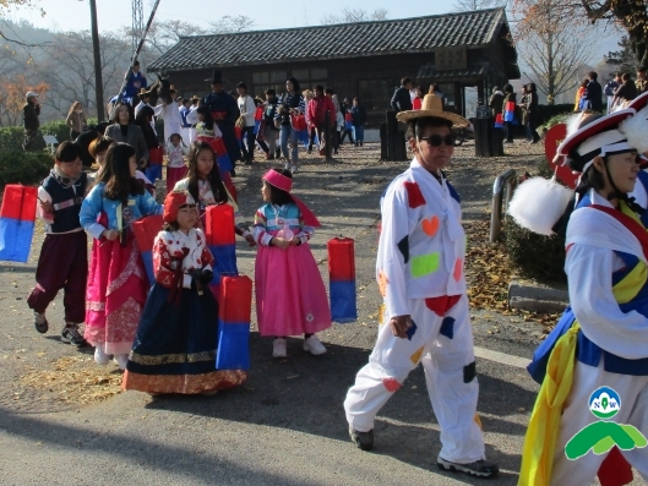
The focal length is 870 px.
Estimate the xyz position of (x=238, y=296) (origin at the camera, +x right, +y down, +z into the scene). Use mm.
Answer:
(-551, 347, 5597)

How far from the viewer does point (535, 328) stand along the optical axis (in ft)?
24.1

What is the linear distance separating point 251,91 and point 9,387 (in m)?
29.6

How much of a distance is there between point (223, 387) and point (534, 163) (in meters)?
12.4

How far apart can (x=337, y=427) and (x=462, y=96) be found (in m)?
27.9

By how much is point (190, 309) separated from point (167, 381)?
50 cm

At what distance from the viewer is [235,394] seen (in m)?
5.97

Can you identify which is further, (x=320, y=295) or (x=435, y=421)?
(x=320, y=295)

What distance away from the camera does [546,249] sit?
7.81m

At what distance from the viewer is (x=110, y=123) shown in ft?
38.4

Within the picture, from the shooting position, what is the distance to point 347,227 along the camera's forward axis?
12.1m

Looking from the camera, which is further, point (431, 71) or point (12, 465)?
point (431, 71)

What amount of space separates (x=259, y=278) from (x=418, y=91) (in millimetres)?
15449

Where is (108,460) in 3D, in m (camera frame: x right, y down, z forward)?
(-1.22, 1.24, 4.94)

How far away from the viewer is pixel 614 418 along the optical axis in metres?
3.45

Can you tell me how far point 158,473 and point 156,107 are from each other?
1289cm

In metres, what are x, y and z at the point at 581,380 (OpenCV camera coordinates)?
(1.04, 0.55, 3.47)

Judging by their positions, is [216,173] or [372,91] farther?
[372,91]

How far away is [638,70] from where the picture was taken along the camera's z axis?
62.0ft

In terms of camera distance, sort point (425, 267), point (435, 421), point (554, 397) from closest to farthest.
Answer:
point (554, 397), point (425, 267), point (435, 421)

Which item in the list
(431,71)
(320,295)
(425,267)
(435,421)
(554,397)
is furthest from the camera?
(431,71)

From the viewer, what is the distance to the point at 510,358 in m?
6.59

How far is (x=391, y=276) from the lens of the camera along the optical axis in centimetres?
435
